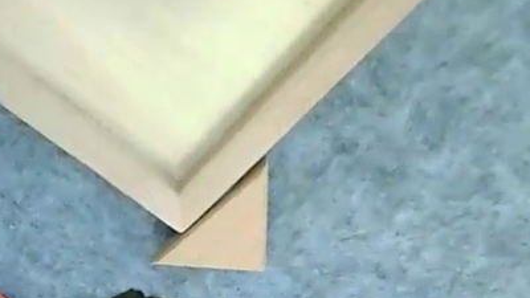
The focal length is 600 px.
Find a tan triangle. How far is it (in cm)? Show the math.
Pixel: (225, 239)
Opposite edges: (210, 210), (263, 269)
Size in pixels = sqrt((263 - 210)**2 + (269 - 210)**2) = 79 px
Real size ~ 2.4 cm
Depth = focal length * real size / size in pixels = 600 * 2.4 / 79 = 18.2 cm
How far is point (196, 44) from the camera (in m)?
0.15
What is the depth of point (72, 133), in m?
0.16
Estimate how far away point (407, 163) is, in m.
0.16
